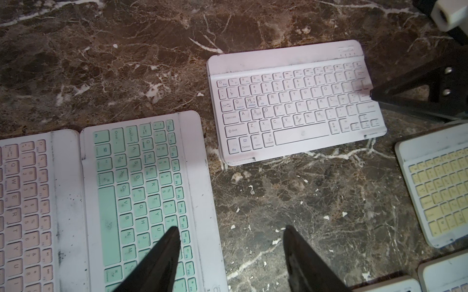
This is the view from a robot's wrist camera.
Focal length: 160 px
Query: Could you estimate how far the lengthwise mint keypad @ 140,178 is from the camera in m? Answer in JSON.
Result: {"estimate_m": 0.204}
Query: Right or left: which way to slide the gripper toward the lengthwise mint keypad @ 140,178? Answer in JSON.
Result: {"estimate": "left"}
